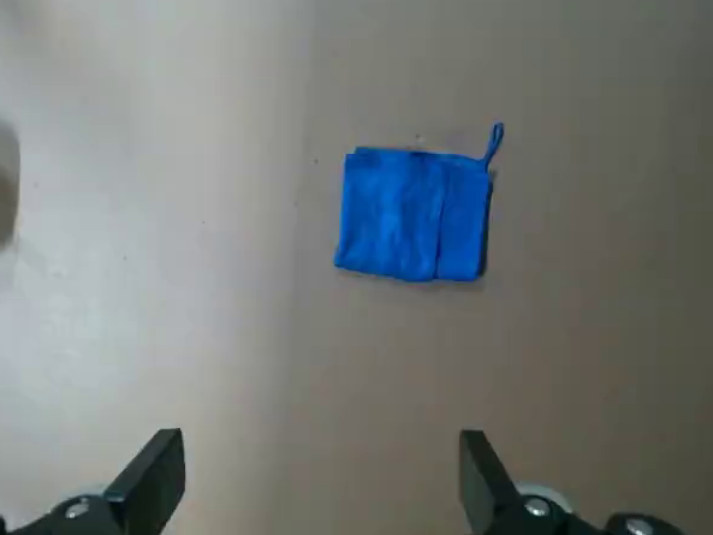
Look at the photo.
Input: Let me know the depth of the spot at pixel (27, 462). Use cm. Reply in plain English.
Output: It's about 60.5 centimetres away.
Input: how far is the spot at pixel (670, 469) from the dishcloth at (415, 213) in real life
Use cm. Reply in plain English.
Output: My estimate is 46.9 centimetres.
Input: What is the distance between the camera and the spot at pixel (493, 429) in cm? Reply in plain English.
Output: 59.5 centimetres, roughly.
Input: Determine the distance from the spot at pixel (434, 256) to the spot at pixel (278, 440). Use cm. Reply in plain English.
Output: roughly 30.9 centimetres
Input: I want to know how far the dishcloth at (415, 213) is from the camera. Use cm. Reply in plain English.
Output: Around 55.5 centimetres.
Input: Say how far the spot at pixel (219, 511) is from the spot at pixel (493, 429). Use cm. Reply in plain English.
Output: Somewhere around 37.7 centimetres.
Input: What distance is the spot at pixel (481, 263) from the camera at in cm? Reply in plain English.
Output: Estimated at 56.9 centimetres.
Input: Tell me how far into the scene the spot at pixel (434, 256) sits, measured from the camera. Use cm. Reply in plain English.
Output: Approximately 55.9 centimetres.
